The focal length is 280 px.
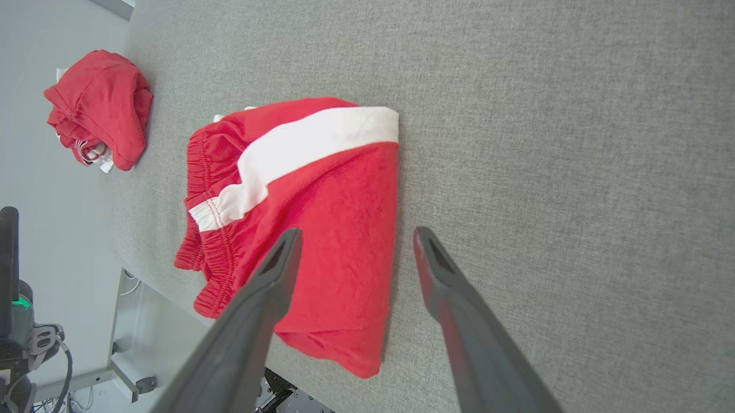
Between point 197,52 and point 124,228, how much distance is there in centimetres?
25.4

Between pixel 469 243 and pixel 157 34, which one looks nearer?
pixel 469 243

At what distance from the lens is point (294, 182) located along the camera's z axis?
6.45 inches

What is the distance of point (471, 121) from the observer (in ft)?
0.501

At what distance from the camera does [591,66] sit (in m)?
0.130

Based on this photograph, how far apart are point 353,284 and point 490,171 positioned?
0.096m

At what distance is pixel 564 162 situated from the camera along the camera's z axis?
0.132 meters

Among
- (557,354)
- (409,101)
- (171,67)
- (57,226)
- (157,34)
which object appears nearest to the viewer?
(557,354)

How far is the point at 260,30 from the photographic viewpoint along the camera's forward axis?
0.242 metres

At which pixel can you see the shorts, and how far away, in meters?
(321, 189), 0.163 meters

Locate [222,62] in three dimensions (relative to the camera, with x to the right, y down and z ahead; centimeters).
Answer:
(-13.6, -13.5, 26.3)

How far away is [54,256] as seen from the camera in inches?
27.38

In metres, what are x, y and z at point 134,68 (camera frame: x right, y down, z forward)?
(-0.272, -0.161, 0.319)

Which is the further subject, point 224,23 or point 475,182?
point 224,23

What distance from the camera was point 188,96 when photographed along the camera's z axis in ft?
0.943

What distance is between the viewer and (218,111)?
0.258 meters

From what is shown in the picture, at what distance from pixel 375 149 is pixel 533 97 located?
0.084 meters

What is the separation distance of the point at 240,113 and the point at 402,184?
0.118 m

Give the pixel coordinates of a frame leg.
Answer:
(123, 378)
